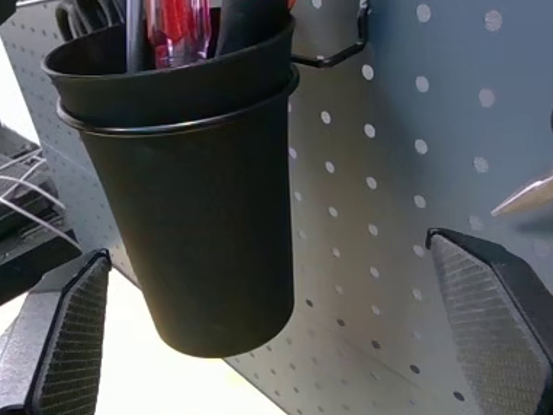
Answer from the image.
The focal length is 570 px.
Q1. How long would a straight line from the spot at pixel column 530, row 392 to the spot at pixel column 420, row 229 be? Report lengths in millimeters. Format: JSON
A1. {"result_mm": 147}

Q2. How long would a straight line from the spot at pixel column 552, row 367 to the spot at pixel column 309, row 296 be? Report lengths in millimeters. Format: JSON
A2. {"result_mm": 236}

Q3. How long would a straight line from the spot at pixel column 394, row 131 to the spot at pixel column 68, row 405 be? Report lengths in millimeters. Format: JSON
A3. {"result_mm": 156}

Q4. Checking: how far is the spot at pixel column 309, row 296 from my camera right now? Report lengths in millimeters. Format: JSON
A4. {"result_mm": 312}

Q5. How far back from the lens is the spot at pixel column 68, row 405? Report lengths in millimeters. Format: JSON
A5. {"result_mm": 96}

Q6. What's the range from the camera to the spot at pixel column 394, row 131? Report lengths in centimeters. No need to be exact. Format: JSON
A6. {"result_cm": 22}

